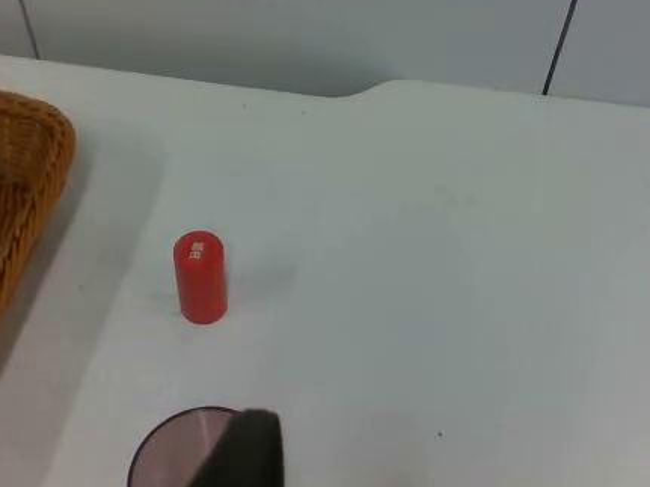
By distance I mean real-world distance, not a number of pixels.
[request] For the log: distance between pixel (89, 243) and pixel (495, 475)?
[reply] About 29.5 centimeters
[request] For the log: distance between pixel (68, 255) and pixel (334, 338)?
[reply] About 18.3 centimeters
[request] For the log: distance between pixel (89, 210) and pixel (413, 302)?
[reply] About 22.7 centimeters
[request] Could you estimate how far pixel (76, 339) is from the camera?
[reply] About 56.3 centimeters
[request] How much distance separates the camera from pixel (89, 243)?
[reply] About 60.7 centimeters
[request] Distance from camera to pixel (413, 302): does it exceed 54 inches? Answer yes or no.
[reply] No
